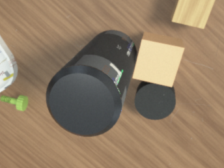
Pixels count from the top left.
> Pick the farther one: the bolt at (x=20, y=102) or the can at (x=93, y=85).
The more distant is the bolt.
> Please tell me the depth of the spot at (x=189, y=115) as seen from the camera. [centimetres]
Roughly 31.7 cm from the viewpoint.
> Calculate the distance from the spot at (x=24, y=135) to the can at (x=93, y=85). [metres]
Best guess: 0.229 m.
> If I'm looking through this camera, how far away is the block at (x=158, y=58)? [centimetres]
About 26.2 cm.
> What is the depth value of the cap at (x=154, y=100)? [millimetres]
Somewhere near 292 mm.
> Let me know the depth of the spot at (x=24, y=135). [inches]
14.4 in from the camera.
